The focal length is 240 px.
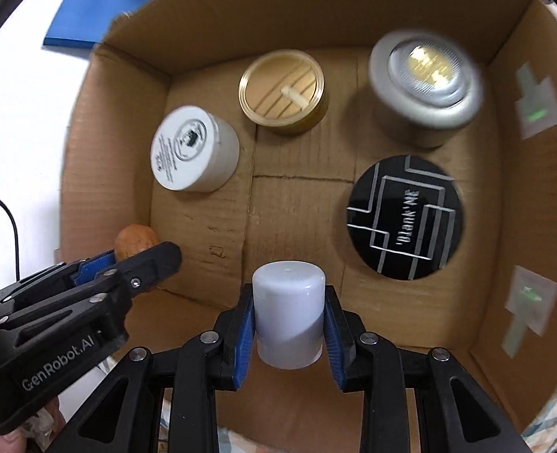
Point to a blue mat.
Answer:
[105, 13]

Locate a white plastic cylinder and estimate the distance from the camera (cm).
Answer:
(288, 316), 9.0 cm

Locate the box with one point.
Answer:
(499, 206)

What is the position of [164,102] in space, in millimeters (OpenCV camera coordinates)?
(-122, -132, 213)

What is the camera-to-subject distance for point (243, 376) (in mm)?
71

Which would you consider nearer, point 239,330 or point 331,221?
point 239,330

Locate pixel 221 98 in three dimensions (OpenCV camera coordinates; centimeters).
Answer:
(-5.1, -11.2, 18.8)

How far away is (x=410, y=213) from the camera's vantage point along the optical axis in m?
0.119

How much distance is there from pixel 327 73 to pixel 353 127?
5.0 centimetres

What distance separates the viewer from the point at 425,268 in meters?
0.116

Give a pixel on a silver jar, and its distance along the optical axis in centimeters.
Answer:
(426, 88), 8.7 centimeters

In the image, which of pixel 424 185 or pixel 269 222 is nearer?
pixel 424 185

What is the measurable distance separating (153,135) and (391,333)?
10.95 inches

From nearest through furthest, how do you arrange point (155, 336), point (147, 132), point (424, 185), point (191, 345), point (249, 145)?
point (191, 345)
point (424, 185)
point (155, 336)
point (249, 145)
point (147, 132)

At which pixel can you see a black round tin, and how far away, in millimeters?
(404, 218), 121 millimeters

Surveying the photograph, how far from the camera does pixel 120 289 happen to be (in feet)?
0.260

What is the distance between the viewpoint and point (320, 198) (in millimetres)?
167

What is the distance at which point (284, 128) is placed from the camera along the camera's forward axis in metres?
0.154

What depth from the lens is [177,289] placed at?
8.60 inches

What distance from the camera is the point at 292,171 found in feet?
0.567

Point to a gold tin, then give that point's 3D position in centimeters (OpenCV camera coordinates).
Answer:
(282, 88), at (0.2, -9.2, 14.3)

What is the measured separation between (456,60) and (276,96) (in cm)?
11.6

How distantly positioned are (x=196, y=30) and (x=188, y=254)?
195 mm
